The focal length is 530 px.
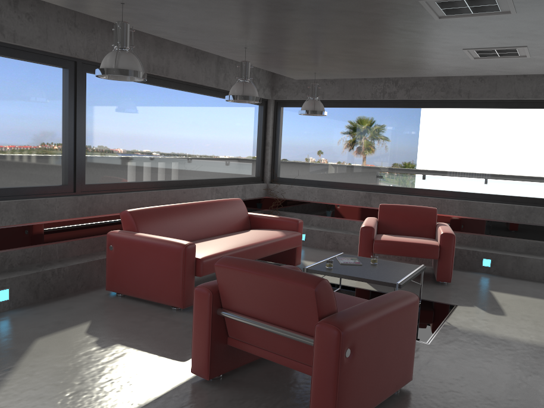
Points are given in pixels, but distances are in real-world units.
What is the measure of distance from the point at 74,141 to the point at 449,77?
5395 mm

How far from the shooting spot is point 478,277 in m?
7.19

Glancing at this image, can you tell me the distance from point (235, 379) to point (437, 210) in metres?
4.75

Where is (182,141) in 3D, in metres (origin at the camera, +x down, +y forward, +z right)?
(-0.90, 7.53, -1.28)

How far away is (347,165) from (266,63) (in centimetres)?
294

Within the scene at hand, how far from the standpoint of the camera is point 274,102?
31.1 ft

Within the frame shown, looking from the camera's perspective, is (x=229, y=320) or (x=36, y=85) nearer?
(x=229, y=320)

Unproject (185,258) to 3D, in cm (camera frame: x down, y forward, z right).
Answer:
(51, 495, -82)

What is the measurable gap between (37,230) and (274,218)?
10.0 feet

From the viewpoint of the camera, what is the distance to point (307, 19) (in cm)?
427

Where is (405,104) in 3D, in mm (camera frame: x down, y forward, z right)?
(-1572, 8387, 2107)

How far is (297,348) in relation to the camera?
125 inches

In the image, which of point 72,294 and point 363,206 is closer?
point 72,294

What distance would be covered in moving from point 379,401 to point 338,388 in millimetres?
547

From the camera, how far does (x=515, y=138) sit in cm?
772

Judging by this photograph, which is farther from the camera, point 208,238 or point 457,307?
point 208,238

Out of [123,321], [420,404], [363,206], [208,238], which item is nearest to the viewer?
[420,404]

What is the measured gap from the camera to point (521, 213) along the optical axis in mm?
7574

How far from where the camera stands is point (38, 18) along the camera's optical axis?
5.17 metres

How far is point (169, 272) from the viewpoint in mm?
5010

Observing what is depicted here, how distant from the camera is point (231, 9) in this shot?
160 inches

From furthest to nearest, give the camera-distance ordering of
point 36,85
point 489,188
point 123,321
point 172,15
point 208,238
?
point 489,188, point 208,238, point 36,85, point 123,321, point 172,15

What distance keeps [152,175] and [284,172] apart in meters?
3.11
